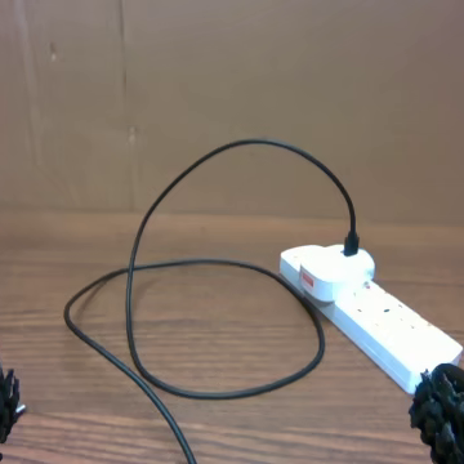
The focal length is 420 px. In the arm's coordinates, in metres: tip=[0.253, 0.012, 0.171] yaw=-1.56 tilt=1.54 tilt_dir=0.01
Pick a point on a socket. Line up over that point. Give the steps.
Socket: pixel (384, 322)
Going straight down, the gripper lands: below the picture
Gap right in the picture ≈ 0.137 m
Gap up in the picture ≈ 0.218 m
Picture right, in the arm's axes = (cos(yaw), sin(yaw)) = (cos(-1.56), sin(-1.56)) = (0.011, -1.000)
Picture up, in the arm's axes = (-sin(yaw), cos(yaw)) = (1.000, 0.011)
Move = gap right × picture right + gap up × picture up = 0.137 × (0.011, -1.000) + 0.218 × (1.000, 0.011) = (0.220, -0.135) m
Goal = tip + move = (0.253, 0.012) + (0.220, -0.135) = (0.473, -0.123) m
Distance to move = √(0.220² + (-0.135)²) = 0.258 m
Already lined up (within 0.02 m)? 0.258 ≥ 0.02, so no
